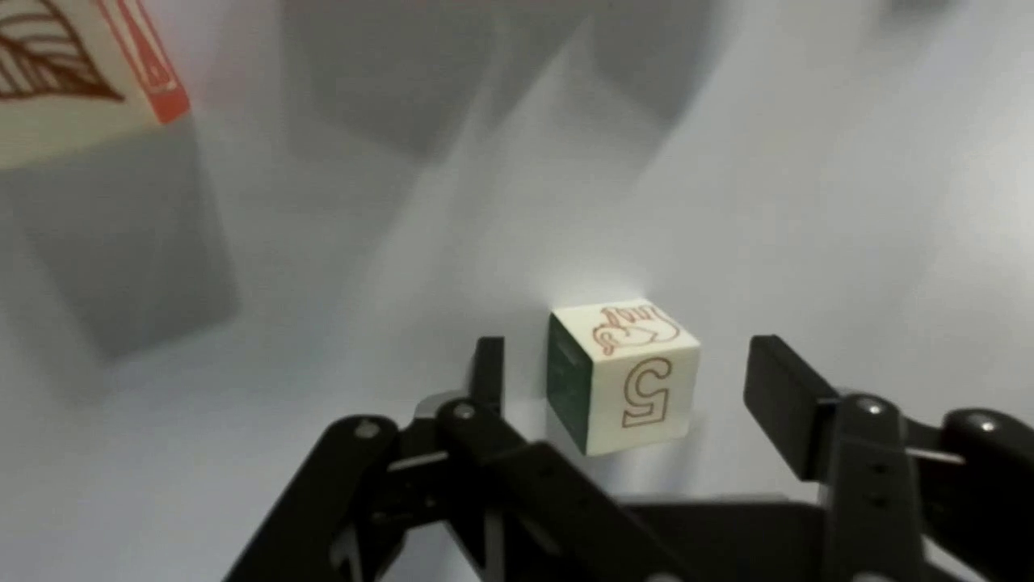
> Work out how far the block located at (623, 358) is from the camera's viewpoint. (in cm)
about 14.4 centimetres
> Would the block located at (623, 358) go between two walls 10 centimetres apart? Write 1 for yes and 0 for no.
1
